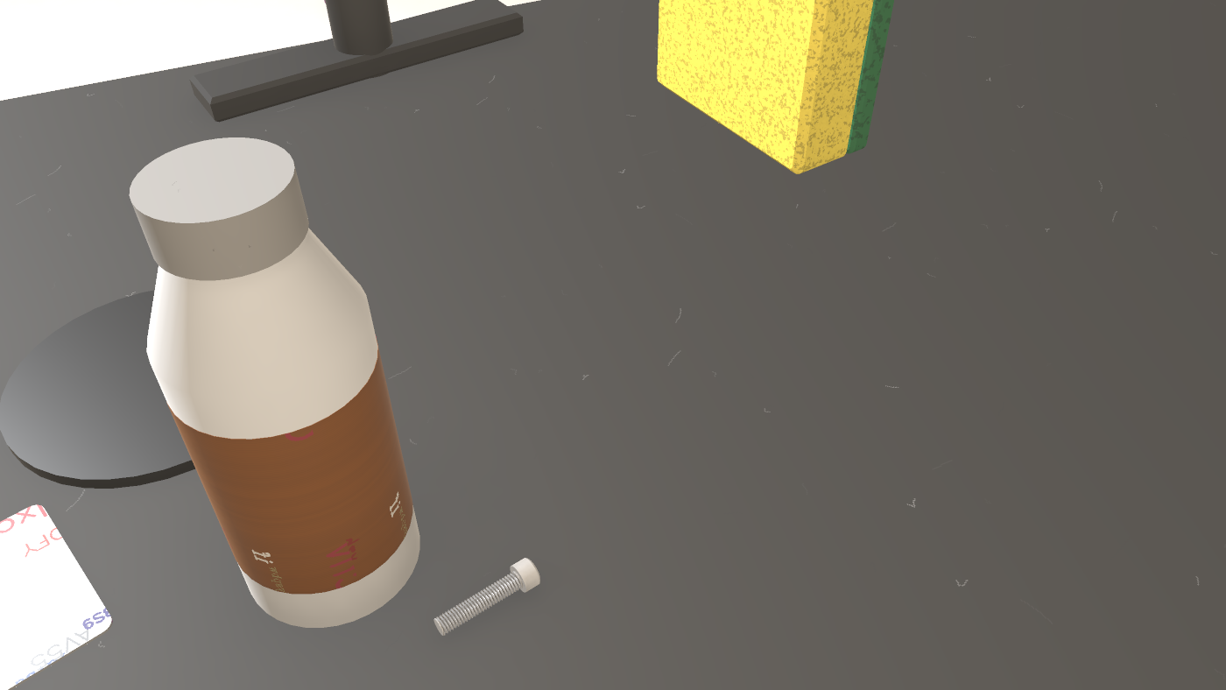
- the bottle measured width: 0.044 m
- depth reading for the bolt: 0.248 m
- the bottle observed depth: 0.193 m
